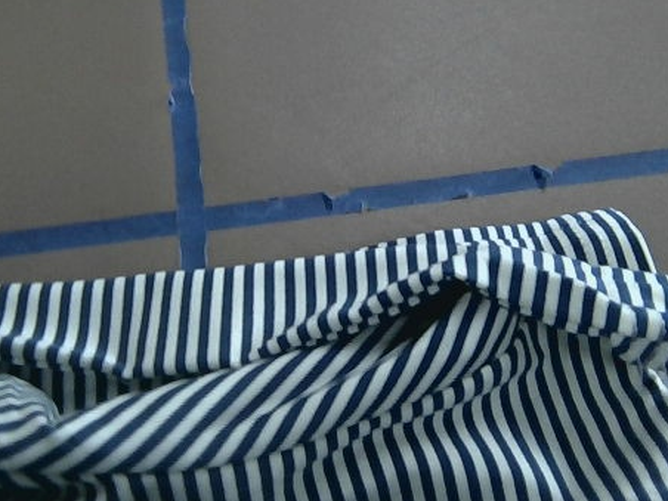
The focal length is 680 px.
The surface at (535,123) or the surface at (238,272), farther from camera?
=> The surface at (535,123).
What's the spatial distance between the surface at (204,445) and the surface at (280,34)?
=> Around 16.4 centimetres.
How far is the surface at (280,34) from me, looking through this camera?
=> Around 27.5 centimetres.
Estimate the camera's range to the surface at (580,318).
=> Around 20.7 centimetres.
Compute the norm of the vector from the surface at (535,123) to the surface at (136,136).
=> Around 15.1 centimetres.
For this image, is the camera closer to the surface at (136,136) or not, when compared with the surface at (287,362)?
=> No.
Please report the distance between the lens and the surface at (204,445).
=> Around 20.0 centimetres.
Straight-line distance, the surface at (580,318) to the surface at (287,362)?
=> Around 8.9 centimetres.
